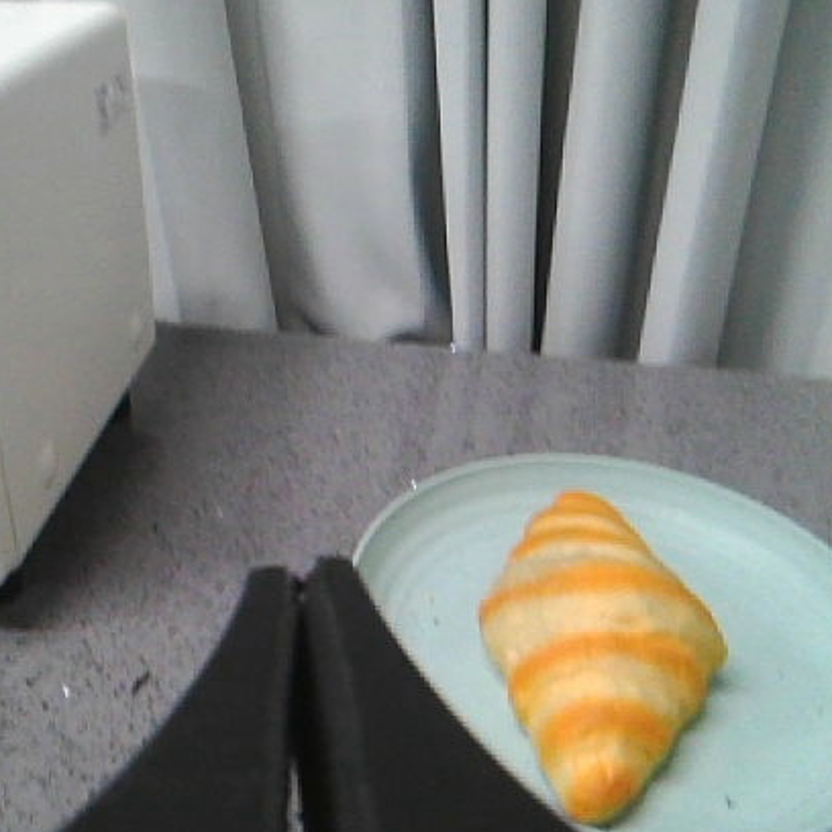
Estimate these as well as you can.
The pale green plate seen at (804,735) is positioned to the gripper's right.
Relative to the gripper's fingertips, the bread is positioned 101 mm right, 134 mm down and 177 mm forward.
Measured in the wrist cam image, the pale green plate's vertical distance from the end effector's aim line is 170 mm down.
